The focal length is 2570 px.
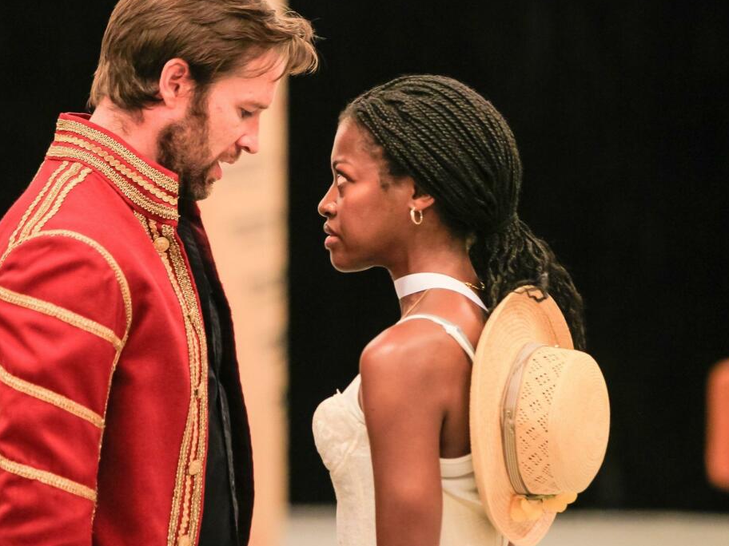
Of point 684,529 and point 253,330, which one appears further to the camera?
point 684,529

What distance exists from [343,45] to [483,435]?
8.17 meters

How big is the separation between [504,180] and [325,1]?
7.77 metres

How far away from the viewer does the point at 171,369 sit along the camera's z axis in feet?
12.8

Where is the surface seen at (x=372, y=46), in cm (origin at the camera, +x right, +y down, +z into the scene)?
(4, -107, 1213)

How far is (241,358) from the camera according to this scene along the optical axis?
8.74 metres

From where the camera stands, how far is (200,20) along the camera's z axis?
411 cm

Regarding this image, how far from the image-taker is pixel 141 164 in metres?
4.09

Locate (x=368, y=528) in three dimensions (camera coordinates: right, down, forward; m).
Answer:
(0.01, 0.44, 4.39)

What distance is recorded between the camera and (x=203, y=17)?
411cm

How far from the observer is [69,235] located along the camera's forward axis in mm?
3681

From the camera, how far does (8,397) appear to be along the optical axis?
3501mm

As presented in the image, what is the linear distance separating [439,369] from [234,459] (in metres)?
0.68

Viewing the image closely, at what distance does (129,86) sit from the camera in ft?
13.7

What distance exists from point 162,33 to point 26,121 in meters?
8.45

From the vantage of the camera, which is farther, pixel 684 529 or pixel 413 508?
pixel 684 529

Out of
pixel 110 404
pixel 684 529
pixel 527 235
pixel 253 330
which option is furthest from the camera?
pixel 684 529

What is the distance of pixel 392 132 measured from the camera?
4380 mm

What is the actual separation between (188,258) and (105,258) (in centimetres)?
77

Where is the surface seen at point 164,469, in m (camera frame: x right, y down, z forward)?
(-0.31, 0.30, 3.93)

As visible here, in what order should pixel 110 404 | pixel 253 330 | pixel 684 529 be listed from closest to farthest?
pixel 110 404
pixel 253 330
pixel 684 529

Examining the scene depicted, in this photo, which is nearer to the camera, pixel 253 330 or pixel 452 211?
pixel 452 211

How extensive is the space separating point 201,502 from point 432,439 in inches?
15.2
